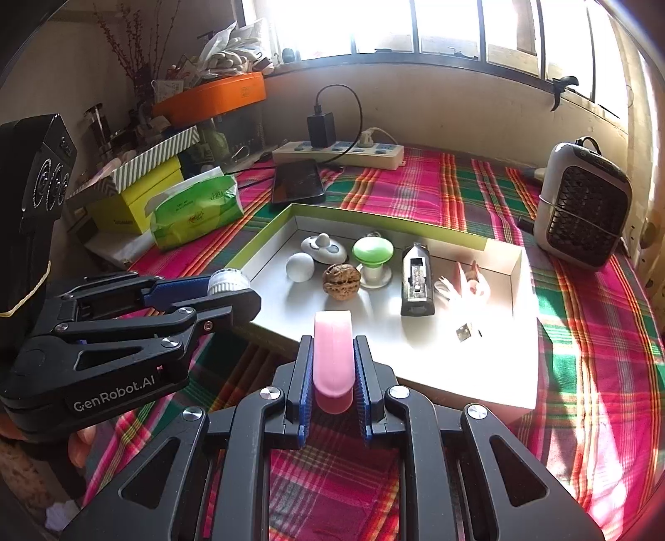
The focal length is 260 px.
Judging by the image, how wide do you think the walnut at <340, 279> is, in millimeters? 28mm
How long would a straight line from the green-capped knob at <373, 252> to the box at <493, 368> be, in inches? 5.1in
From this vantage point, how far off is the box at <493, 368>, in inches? 5.9in
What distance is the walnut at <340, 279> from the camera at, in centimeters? 19.5cm
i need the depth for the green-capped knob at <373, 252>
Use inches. 8.0in
